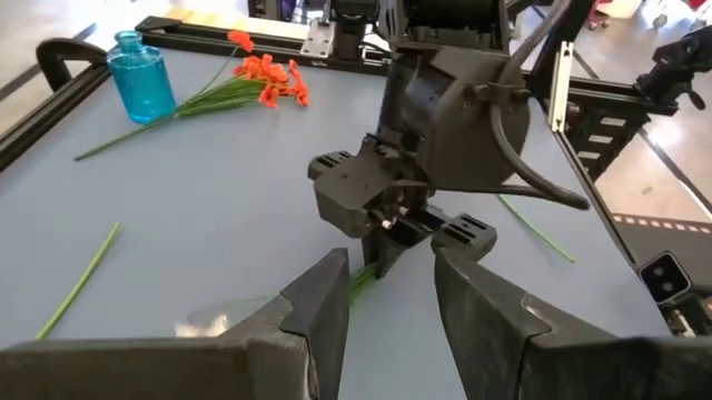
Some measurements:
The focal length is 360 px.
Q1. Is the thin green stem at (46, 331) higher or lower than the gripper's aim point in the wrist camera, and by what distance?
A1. 14.0 centimeters down

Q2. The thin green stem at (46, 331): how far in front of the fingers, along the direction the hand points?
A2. 13.7 centimeters

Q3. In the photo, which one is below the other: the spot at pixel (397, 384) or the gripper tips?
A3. the spot at pixel (397, 384)

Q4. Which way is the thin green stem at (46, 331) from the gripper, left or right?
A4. left

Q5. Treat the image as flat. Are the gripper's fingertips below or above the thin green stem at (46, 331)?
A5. above

